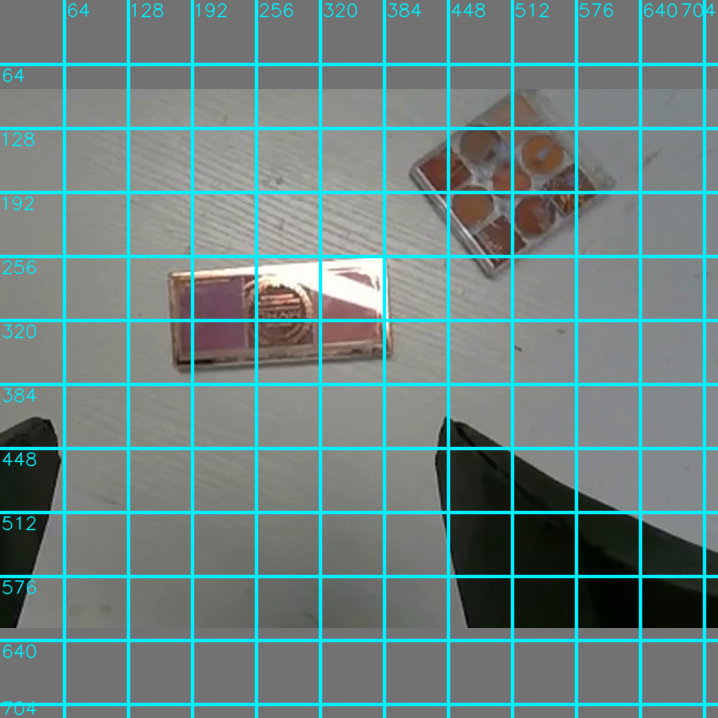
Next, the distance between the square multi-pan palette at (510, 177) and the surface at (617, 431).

Around 13.0 centimeters.

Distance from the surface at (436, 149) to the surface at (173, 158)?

Around 12.9 centimeters.

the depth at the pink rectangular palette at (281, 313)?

Around 34.1 centimeters.

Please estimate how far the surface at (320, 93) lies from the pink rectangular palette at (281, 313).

Around 11.1 centimeters.

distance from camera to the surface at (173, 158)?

Around 34.6 centimeters.

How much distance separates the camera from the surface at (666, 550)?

Around 8.7 centimeters.

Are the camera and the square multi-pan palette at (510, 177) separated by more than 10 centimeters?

Yes.

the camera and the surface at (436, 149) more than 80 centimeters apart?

No.

